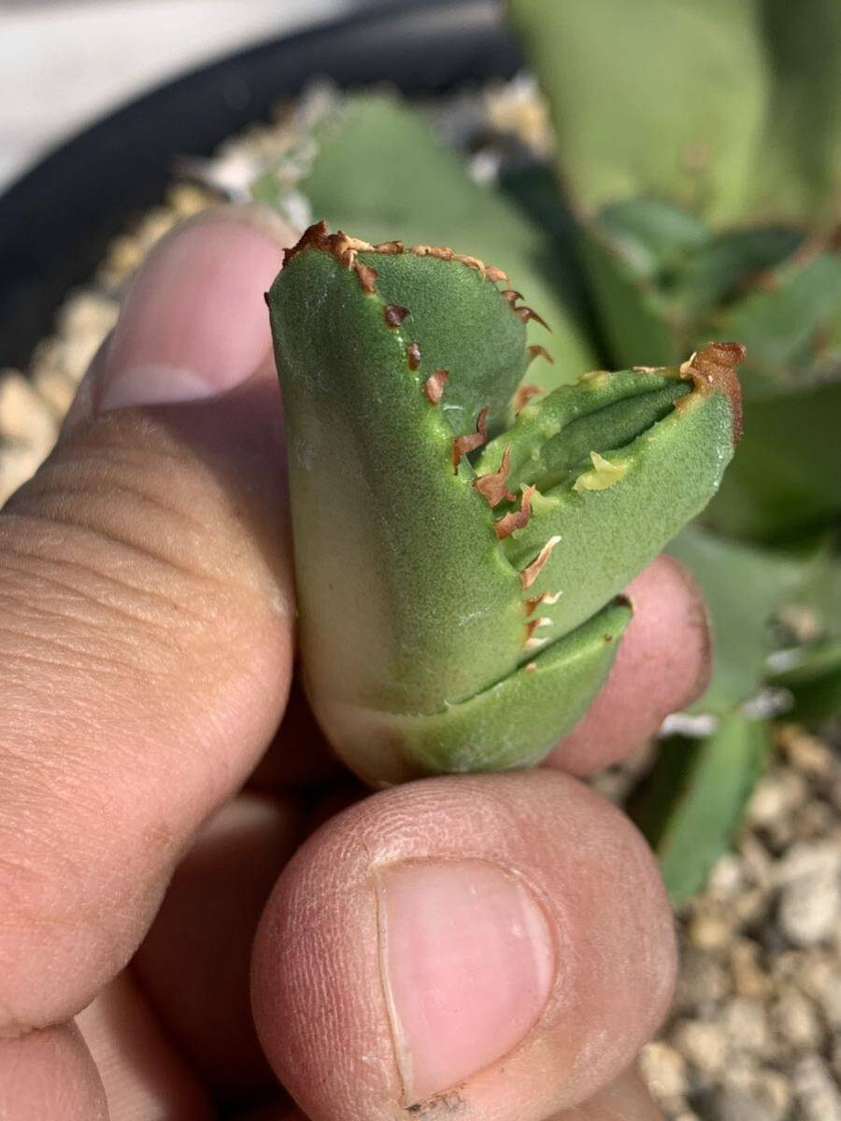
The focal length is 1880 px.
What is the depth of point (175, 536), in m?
0.120
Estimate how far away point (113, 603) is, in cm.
11.7
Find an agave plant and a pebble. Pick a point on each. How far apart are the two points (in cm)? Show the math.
Agave plant: at (466, 504), depth ~ 10.5 cm
Pebble: at (700, 981), depth ~ 16.9 cm
Gap across the image ~ 4.7 cm
Depth gap = 16.9 - 10.5 = 6.4 cm
Total distance = sqrt(gap across the image**2 + depth gap**2) = sqrt(4.7**2 + 6.4**2) = 7.9 cm
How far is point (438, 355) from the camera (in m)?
0.105
